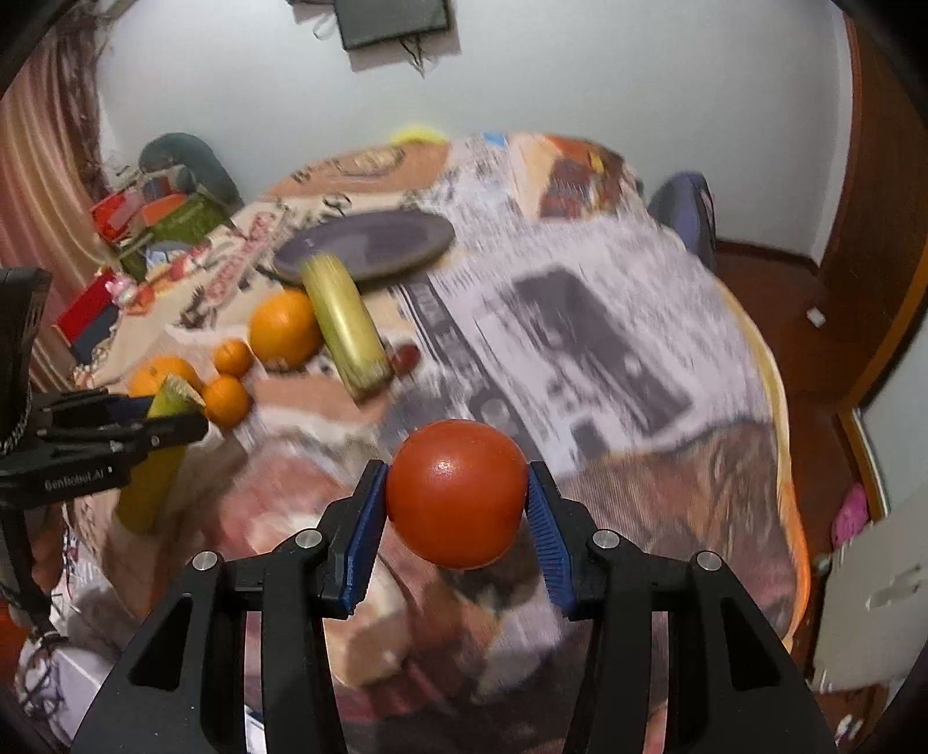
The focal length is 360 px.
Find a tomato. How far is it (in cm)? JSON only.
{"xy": [456, 477], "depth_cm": 10.1}
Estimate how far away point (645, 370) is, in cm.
21.9
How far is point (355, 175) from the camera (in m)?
0.54
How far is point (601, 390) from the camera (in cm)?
21.3
